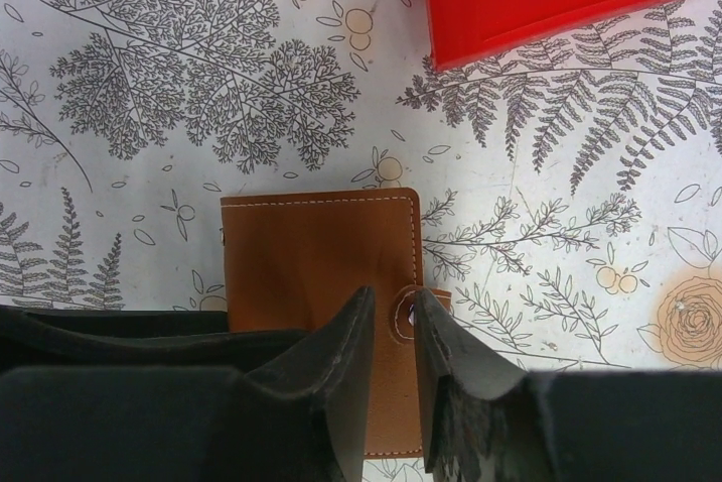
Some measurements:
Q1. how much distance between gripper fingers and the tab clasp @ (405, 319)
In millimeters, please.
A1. About 16 millimeters straight-line.

